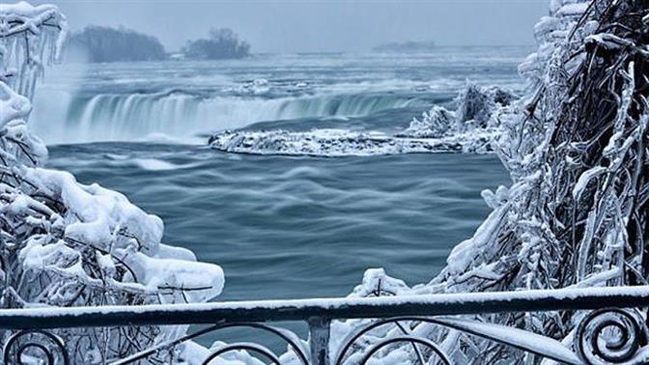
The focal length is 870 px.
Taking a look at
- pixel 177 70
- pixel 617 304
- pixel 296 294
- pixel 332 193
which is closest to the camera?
pixel 617 304

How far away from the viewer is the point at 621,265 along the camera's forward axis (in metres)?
3.01

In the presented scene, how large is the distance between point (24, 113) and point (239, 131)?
1142 inches

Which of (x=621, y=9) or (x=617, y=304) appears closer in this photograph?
(x=617, y=304)

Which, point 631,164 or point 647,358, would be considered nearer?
point 647,358

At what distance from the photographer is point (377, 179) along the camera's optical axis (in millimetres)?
25031

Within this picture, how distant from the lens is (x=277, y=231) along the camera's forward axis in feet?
68.5

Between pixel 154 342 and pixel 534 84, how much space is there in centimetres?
217

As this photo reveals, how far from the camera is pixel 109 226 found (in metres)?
3.82

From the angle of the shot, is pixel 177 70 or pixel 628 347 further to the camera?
pixel 177 70

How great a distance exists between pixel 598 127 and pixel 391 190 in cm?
2122

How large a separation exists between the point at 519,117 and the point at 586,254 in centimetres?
121

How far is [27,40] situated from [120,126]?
32.7 metres

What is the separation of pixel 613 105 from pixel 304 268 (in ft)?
47.4

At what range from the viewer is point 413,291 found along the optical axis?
4254 millimetres

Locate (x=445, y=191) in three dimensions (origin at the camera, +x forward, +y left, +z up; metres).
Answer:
(23.88, -3.33, -0.25)

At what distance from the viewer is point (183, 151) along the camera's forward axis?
104ft

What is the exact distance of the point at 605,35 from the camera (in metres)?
3.20

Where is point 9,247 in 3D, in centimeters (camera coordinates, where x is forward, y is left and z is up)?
(400, 145, -30)

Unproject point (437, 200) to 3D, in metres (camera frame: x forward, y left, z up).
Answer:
(23.42, -3.03, -0.48)

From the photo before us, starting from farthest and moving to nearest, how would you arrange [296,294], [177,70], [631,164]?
1. [177,70]
2. [296,294]
3. [631,164]

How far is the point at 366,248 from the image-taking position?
19219mm

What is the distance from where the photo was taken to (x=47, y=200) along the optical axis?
13.7 ft
